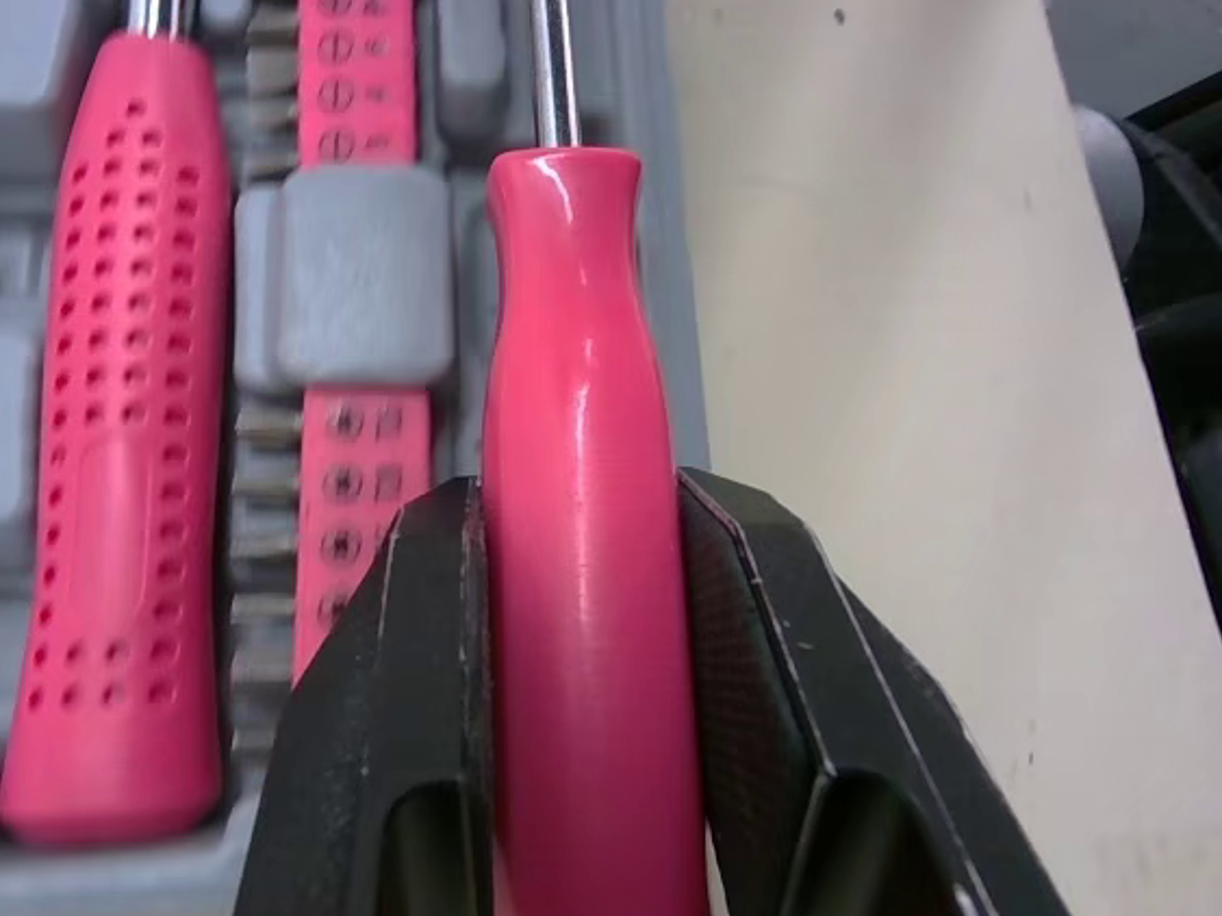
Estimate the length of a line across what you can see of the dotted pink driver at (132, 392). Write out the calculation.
Physical size ≈ 2.1 cm
Edge pixels: (43, 384), (224, 402)
Size in pixels = √((224 - 43)² + (402 - 384)²) = 182 px
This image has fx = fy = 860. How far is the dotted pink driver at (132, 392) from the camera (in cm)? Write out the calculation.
Distance from the camera = focal length × physical size / size in pixels = 860 × 2.1 / 182 = 9.9 cm
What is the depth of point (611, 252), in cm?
9.8
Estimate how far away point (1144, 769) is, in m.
0.117
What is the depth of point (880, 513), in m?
0.122
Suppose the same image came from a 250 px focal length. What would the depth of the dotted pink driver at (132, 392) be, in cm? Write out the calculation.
Distance from the camera = focal length × physical size / size in pixels = 250 × 2.1 / 182 = 2.9 cm
